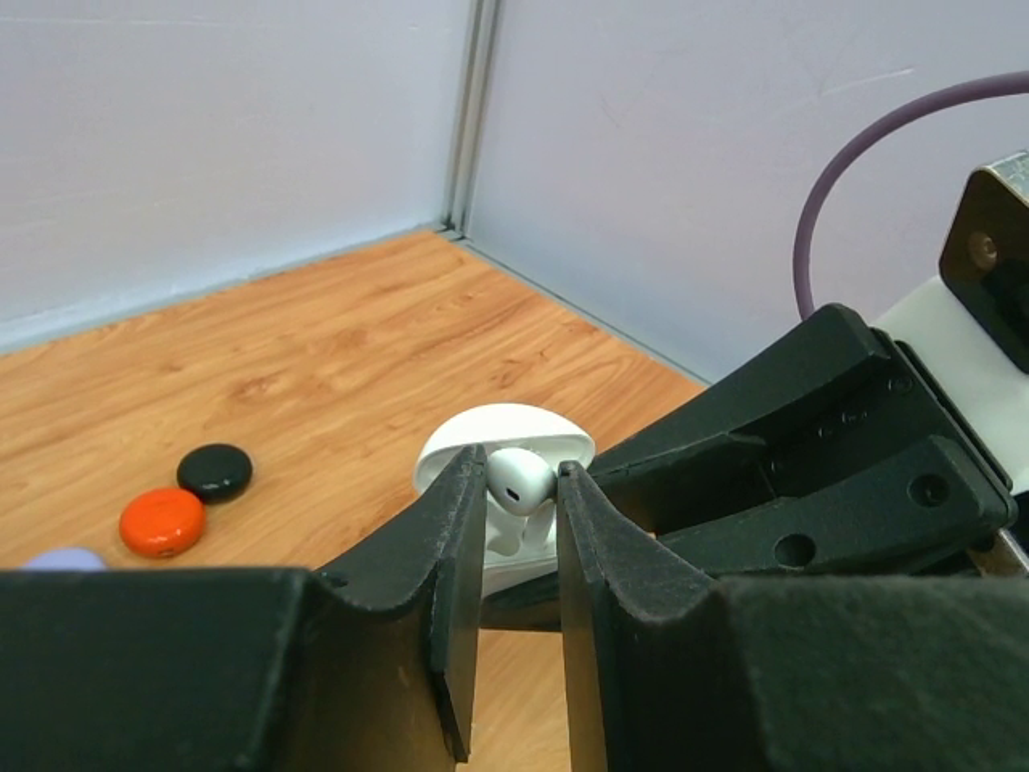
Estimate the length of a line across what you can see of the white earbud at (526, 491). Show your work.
Physical size ≈ 1.4 cm
Edges: (502, 508), (554, 473)
Size in pixels = √((554 - 502)² + (508 - 473)²) = 63 px
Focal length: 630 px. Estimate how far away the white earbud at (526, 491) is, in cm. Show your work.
Depth = focal length · physical size / size in pixels = 630 · 1.4 / 63 = 14.0 cm
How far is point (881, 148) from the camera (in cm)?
58.2
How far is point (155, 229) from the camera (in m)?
0.588
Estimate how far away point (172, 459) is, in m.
0.461
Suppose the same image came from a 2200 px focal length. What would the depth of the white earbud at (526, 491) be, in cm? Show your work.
Depth = focal length · physical size / size in pixels = 2200 · 1.4 / 63 = 48.9 cm
